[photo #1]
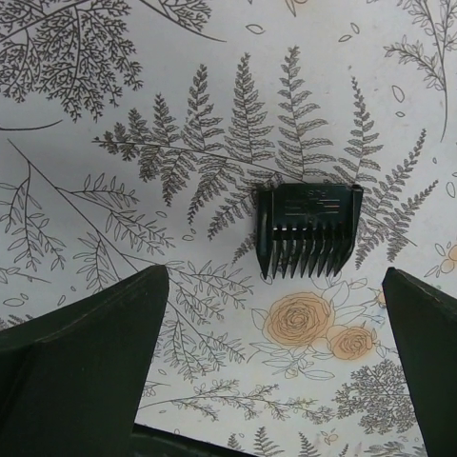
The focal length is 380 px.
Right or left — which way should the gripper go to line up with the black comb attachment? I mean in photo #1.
right
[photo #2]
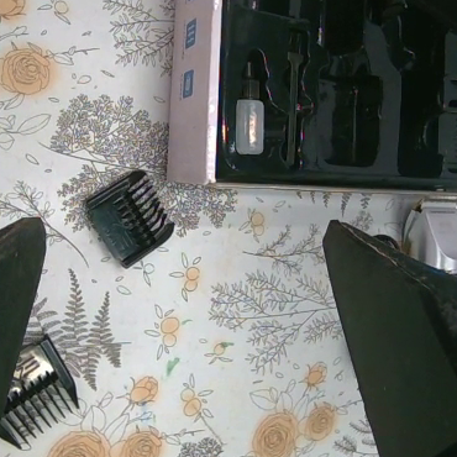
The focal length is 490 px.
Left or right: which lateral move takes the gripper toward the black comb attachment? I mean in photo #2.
left
